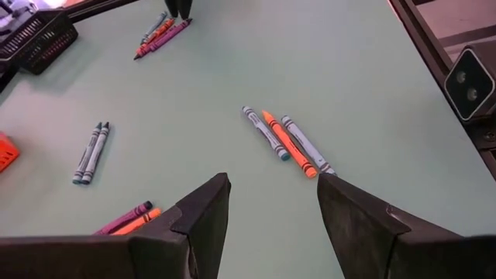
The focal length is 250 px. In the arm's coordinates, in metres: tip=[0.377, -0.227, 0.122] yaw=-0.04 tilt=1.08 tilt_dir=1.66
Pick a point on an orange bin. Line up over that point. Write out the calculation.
Orange bin: pixel (9, 152)
Where the gripper would land: (298, 261)
Gap right in the picture ≈ -0.396 m
Gap up in the picture ≈ 0.171 m
Picture right, in the arm's axes = (cos(yaw), sin(yaw)) = (cos(-0.04), sin(-0.04)) = (0.999, -0.040)
Picture up, in the arm's axes = (-sin(yaw), cos(yaw)) = (0.040, 0.999)
Move = gap right × picture right + gap up × picture up = -0.396 × (0.999, -0.040) + 0.171 × (0.040, 0.999) = (-0.389, 0.187) m
New position = tip + move = (0.377, -0.227) + (-0.389, 0.187) = (-0.012, -0.040) m
Distance to move = √((-0.389)² + 0.187²) = 0.432 m
Already lined up (within 0.02 m)? 0.432 ≥ 0.02, so no
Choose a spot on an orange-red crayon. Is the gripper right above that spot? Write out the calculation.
Orange-red crayon: pixel (308, 170)
Where the gripper would land: (298, 261)
Gap right in the picture ≈ 0.020 m
Gap up in the picture ≈ 0.071 m
Picture right, in the arm's axes = (cos(yaw), sin(yaw)) = (cos(-0.04), sin(-0.04)) = (0.999, -0.040)
Picture up, in the arm's axes = (-sin(yaw), cos(yaw)) = (0.040, 0.999)
Move = gap right × picture right + gap up × picture up = 0.020 × (0.999, -0.040) + 0.071 × (0.040, 0.999) = (0.023, 0.070) m
New position = tip + move = (0.377, -0.227) + (0.023, 0.070) = (0.400, -0.157) m
Distance to move = √(0.023² + 0.070²) = 0.074 m
Lined up (within 0.02 m)? 0.074 ≥ 0.02, so no
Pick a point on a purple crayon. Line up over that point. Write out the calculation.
Purple crayon: pixel (176, 29)
Where the gripper would land: (298, 261)
Gap right in the picture ≈ -0.154 m
Gap up in the picture ≈ 0.364 m
Picture right, in the arm's axes = (cos(yaw), sin(yaw)) = (cos(-0.04), sin(-0.04)) = (0.999, -0.040)
Picture up, in the arm's axes = (-sin(yaw), cos(yaw)) = (0.040, 0.999)
Move = gap right × picture right + gap up × picture up = -0.154 × (0.999, -0.040) + 0.364 × (0.040, 0.999) = (-0.139, 0.370) m
New position = tip + move = (0.377, -0.227) + (-0.139, 0.370) = (0.238, 0.143) m
Distance to move = √((-0.139)² + 0.370²) = 0.395 m
Already lined up (within 0.02 m)? 0.395 ≥ 0.02, so no
